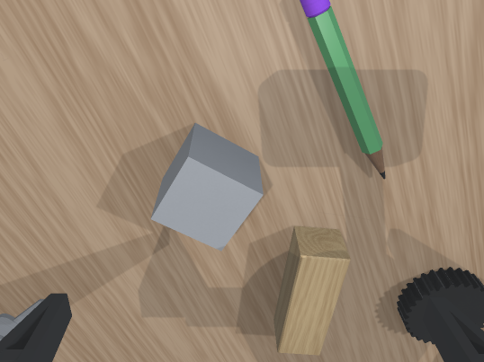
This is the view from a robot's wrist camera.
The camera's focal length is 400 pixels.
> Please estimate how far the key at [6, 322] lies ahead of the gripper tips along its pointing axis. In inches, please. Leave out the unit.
4
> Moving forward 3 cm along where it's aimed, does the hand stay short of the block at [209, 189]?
Yes
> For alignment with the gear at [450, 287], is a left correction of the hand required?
No
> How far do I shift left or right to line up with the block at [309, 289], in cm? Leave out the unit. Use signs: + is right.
4
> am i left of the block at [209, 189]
No
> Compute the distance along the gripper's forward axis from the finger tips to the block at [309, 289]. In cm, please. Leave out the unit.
7
